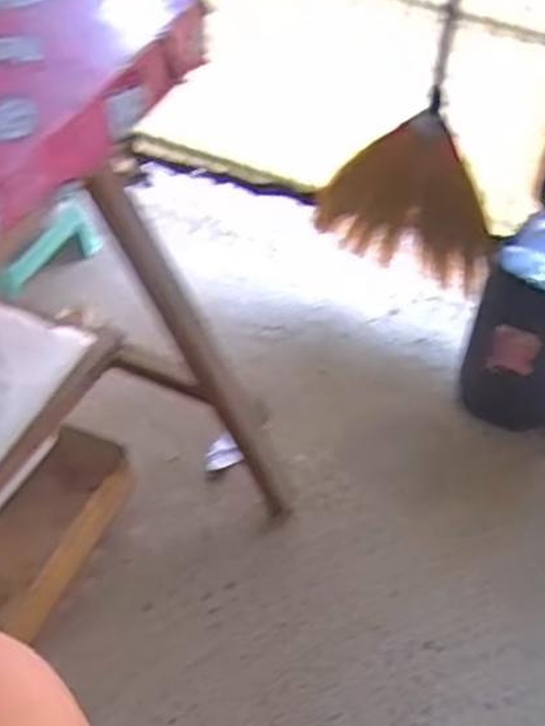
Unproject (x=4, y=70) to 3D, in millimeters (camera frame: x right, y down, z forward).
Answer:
(-288, -315, 946)

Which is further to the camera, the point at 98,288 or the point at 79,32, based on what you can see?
the point at 98,288

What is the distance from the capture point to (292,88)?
1775mm

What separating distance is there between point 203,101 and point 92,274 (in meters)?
0.506

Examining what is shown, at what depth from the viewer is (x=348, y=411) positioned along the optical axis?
1755 millimetres

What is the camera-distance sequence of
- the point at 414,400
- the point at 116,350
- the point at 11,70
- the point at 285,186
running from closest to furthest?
the point at 11,70 < the point at 116,350 < the point at 414,400 < the point at 285,186

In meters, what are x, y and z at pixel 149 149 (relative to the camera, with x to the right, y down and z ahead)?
(-0.290, -0.511, 2.047)

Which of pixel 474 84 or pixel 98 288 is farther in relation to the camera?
pixel 98 288

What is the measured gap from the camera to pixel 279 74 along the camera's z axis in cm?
176.2

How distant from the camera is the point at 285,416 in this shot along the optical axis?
5.782 feet

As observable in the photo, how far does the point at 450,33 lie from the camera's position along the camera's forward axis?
1539 millimetres

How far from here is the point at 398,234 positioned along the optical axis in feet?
6.240

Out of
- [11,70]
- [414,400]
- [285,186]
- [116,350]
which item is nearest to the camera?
[11,70]

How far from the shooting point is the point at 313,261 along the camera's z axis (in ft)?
6.734

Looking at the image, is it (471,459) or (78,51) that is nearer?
(78,51)

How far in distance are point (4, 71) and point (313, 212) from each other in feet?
3.558

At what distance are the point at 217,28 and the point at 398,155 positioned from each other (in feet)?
1.469

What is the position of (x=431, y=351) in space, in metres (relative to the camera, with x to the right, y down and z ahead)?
(0.389, -0.025, 1.942)

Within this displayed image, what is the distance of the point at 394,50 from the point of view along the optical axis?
1.622 meters

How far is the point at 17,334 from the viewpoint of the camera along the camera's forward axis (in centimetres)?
147.1

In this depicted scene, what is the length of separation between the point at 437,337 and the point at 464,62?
634 mm

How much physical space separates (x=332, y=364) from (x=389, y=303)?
32.8 cm

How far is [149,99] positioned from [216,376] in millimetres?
706
